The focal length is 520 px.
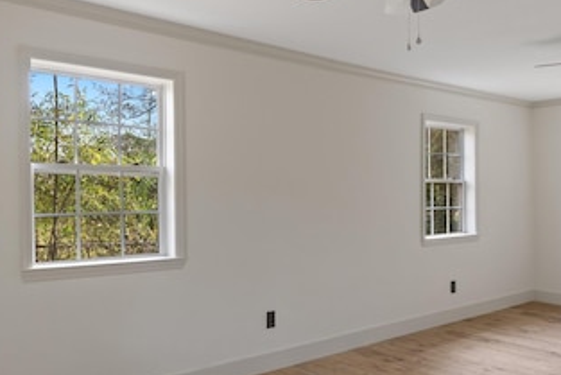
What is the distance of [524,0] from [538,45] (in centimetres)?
108

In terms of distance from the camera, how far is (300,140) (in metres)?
4.15

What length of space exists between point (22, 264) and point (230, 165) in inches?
60.0

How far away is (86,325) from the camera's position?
2998 millimetres

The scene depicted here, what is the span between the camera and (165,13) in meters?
3.24

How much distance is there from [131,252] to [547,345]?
3688 millimetres

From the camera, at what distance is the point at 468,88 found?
5.62 metres

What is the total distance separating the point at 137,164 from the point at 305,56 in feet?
5.43

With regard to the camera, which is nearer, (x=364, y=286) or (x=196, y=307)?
(x=196, y=307)

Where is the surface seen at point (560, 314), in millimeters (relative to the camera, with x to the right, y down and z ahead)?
(3081, 1423, 5732)

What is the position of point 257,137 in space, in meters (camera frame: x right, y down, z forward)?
(-0.18, -0.36, 3.88)

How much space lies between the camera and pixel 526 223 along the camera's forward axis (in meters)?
6.41

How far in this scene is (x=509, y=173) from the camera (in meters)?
6.22

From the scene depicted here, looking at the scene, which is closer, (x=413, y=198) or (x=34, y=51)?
(x=34, y=51)

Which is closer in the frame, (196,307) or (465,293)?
(196,307)

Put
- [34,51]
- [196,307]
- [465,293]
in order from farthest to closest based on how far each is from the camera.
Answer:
[465,293] → [196,307] → [34,51]

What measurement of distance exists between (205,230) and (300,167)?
1009 millimetres

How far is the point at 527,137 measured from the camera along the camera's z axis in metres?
6.50

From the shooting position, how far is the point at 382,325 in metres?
4.68

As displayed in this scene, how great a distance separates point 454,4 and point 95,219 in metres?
2.53

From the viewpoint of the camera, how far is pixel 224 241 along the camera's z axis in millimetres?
3647

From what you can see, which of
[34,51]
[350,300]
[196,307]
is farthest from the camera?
[350,300]

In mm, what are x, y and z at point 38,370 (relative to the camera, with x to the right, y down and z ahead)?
(-1375, 1041, 2810)
